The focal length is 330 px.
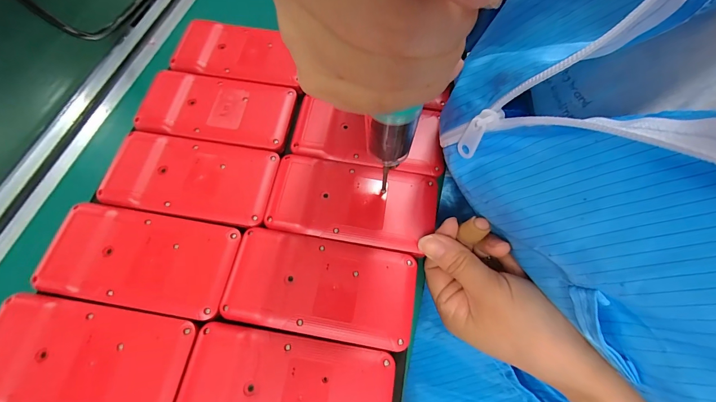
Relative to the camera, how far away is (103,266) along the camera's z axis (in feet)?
0.70

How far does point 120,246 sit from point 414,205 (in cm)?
20.2

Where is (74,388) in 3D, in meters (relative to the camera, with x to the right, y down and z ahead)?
(-0.158, 0.104, 0.185)

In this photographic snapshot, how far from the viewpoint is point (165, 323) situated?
20.3 centimetres

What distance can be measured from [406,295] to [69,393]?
199 mm

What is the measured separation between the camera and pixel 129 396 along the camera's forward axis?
0.606 ft

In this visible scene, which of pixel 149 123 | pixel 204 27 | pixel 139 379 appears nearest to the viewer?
pixel 139 379

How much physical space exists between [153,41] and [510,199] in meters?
0.37

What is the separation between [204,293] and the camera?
211 millimetres

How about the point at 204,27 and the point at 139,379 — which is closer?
the point at 139,379

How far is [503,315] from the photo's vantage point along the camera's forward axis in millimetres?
190

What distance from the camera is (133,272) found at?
21.4cm

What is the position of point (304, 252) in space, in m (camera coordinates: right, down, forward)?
(-0.036, 0.035, 0.223)

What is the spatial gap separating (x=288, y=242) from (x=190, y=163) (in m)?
0.10

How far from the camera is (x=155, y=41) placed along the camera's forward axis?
13.31 inches

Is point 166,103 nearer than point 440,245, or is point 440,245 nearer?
point 440,245

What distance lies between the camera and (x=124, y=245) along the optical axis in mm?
221

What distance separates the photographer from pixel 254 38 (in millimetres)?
300

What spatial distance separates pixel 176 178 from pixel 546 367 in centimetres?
26.8

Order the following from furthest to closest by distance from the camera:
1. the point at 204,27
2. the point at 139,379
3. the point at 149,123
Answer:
the point at 204,27, the point at 149,123, the point at 139,379

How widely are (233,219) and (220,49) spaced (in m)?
0.17

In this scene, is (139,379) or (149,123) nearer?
(139,379)

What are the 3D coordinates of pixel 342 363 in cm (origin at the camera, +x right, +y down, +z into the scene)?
(-0.9, 9.7, 19.8)
